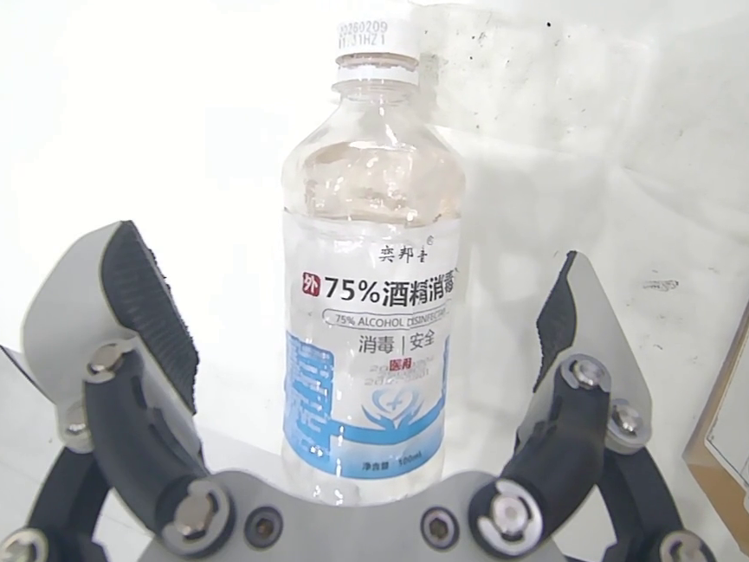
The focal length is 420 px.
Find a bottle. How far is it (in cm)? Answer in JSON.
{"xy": [373, 189], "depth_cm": 12.9}
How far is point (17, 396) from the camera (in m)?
1.143
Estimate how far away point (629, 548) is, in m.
0.068
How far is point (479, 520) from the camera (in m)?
0.054
